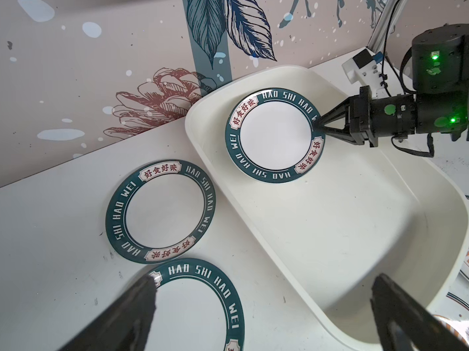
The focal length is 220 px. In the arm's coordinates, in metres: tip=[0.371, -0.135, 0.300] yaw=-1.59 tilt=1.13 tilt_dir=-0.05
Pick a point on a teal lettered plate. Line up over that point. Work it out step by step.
Teal lettered plate: pixel (274, 143)
Going straight down, the gripper lands at: (248, 325)
Gap right in the image ~ 0.040 m
Gap up in the image ~ 0.256 m
Image right, in the arm's axes = (cos(yaw), sin(yaw)) = (cos(-1.59), sin(-1.59)) = (-0.019, -1.000)
Image up, in the arm's axes = (-sin(yaw), cos(yaw)) = (1.000, -0.019)
Move = gap right * image right + gap up * image up = 0.040 * (-0.019, -1.000) + 0.256 * (1.000, -0.019) = (0.255, -0.045) m
New position = tip + move = (0.371, -0.135) + (0.255, -0.045) = (0.626, -0.180) m
Length of the move = sqrt(0.255**2 + (-0.045)**2) = 0.259 m
Lined up before the move (within 0.02 m)? 0.259 >= 0.02, so no
